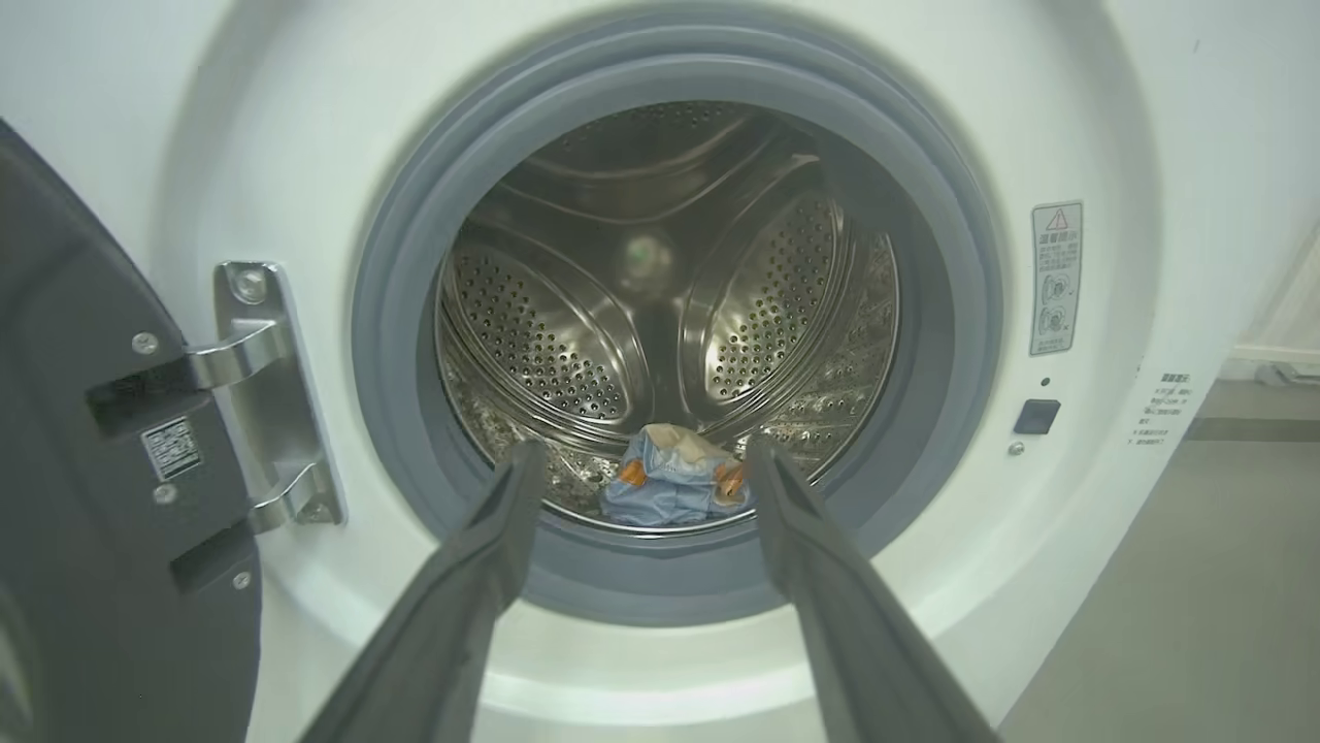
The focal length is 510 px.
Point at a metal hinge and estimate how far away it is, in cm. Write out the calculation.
Position in the image: (250, 364)
Endpoints: (222, 263), (288, 522)
Span in pixels = √((288 − 222)² + (522 − 263)²) = 267 px
True span ≈ 11.9 cm
Distance from the camera = focal length × true span ÷ span in pixels = 510 × 11.9 ÷ 267 = 22.7 cm
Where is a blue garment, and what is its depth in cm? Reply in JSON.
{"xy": [675, 486], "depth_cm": 42.7}
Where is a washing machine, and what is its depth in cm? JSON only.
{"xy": [415, 233], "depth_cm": 21.5}
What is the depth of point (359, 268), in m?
0.220
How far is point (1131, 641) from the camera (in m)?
0.686
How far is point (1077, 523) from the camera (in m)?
0.308
